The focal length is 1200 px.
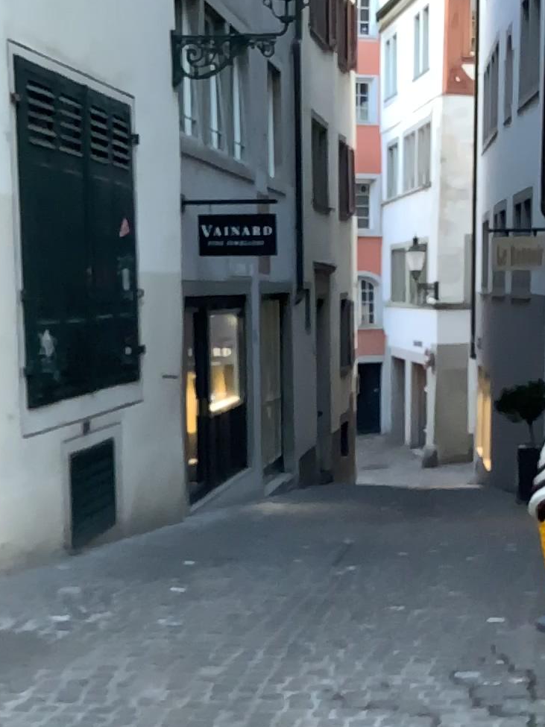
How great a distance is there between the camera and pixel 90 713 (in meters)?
4.16

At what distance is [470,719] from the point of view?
3.92 metres

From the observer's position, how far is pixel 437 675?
447 centimetres

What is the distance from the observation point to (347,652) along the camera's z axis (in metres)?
4.83
